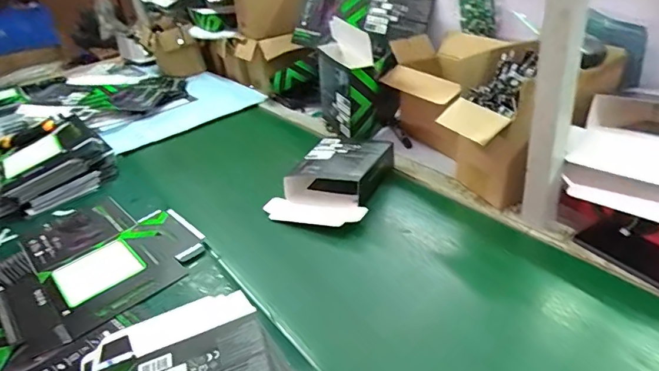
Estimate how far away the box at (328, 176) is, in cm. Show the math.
Endpoints: (262, 209), (393, 145)
True span ≈ 27.8 cm
Apparent span = √((393 − 262)² + (209 − 145)²) = 146 px
Focal length ≈ 470 px
Distance = focal length × true span / apparent span = 470 × 27.8 / 146 = 89.5 cm
